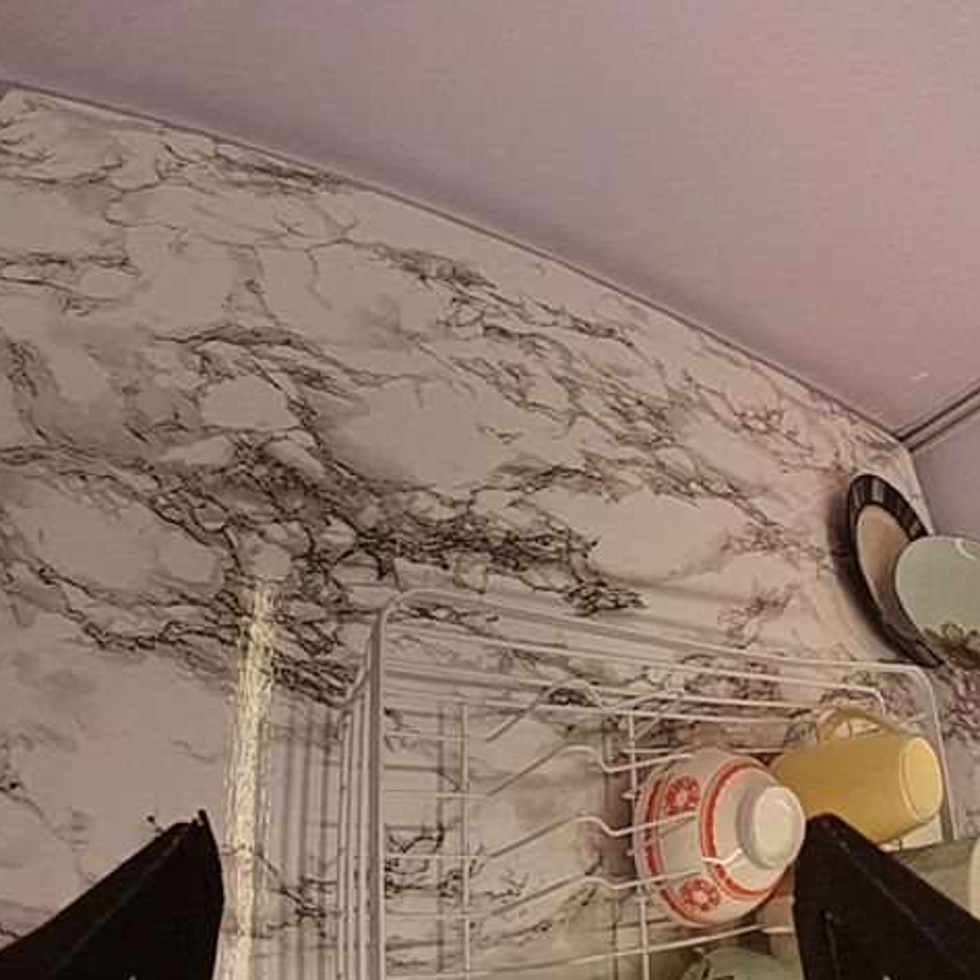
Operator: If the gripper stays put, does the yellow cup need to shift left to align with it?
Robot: yep
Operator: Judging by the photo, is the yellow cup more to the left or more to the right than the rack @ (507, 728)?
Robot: right
